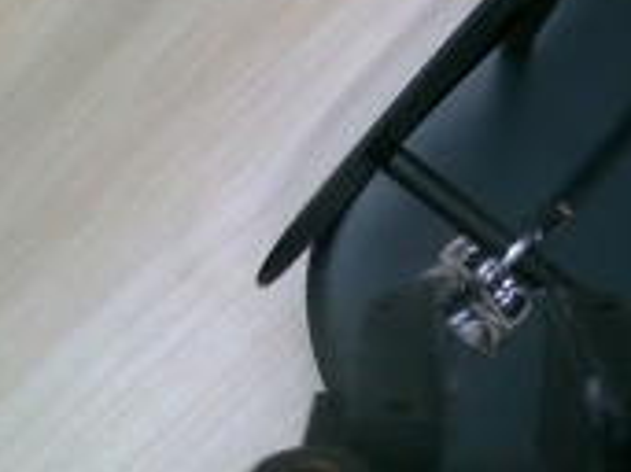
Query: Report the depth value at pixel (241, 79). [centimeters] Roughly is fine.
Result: 31 centimeters.
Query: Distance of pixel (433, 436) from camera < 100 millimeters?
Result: Yes.
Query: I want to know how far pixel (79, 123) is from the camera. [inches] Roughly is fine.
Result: 12 inches.
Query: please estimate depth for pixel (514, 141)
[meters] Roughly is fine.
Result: 0.29 meters.
